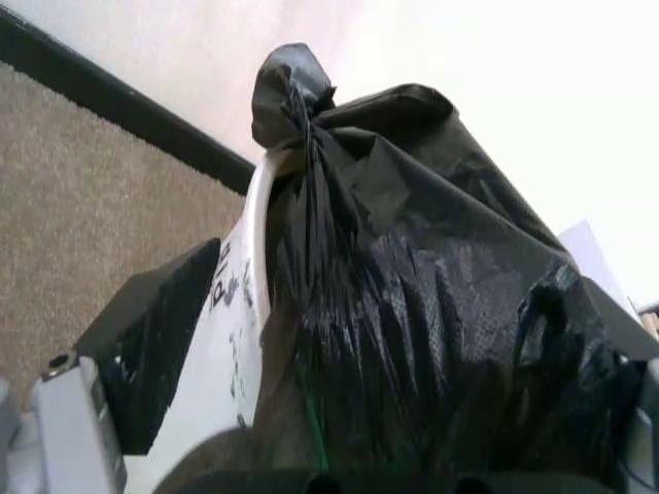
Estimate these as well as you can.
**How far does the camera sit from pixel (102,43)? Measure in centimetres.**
38.8 cm

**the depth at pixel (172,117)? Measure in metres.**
0.471 m

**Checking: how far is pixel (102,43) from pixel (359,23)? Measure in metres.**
0.310 m

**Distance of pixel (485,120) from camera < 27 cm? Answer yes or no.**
no

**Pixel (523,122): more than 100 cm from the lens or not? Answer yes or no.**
no

